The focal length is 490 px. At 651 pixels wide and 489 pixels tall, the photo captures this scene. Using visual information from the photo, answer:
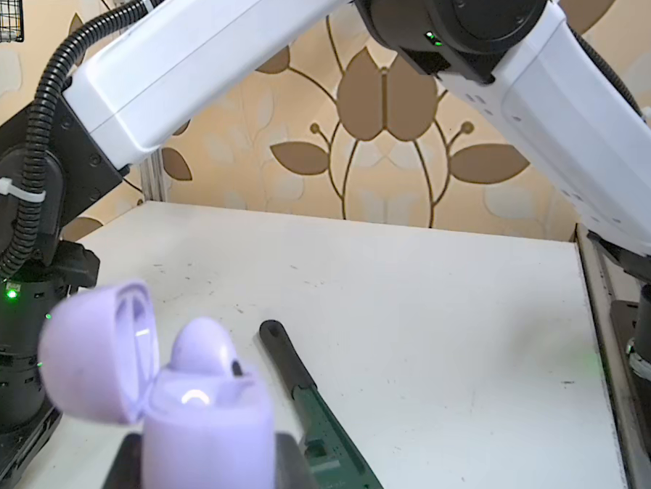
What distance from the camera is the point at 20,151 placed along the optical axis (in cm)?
20.5

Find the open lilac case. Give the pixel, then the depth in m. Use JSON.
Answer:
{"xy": [207, 474], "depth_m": 0.066}

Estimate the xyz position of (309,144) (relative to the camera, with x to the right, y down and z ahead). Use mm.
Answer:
(-33, -163, 844)

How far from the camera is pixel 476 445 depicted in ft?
1.349

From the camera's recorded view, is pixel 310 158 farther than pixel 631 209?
Yes

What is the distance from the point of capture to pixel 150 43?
21.9 centimetres

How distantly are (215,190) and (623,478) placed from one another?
725 mm

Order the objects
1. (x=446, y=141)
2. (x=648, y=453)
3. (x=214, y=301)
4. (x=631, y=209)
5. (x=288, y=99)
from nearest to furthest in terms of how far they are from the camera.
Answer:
(x=631, y=209) < (x=648, y=453) < (x=214, y=301) < (x=446, y=141) < (x=288, y=99)

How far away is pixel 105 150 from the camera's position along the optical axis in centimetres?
22.5

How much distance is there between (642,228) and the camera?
14.32 inches

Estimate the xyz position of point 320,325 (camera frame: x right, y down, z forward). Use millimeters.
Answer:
(-11, 78, 542)

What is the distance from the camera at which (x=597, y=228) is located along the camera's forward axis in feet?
1.277

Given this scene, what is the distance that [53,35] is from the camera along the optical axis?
69.7 centimetres

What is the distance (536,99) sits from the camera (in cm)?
29.6

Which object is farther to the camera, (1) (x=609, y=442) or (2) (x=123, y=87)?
(1) (x=609, y=442)

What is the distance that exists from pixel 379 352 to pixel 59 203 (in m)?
0.355

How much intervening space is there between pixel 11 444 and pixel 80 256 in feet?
0.377

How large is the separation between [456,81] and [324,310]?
0.313 metres
